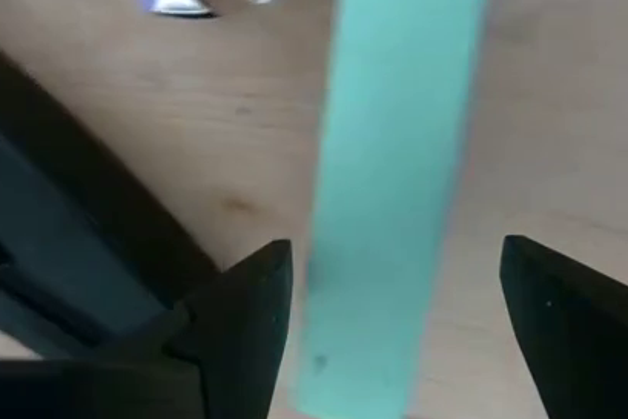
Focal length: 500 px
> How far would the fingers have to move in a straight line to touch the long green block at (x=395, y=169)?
about 0.020 m
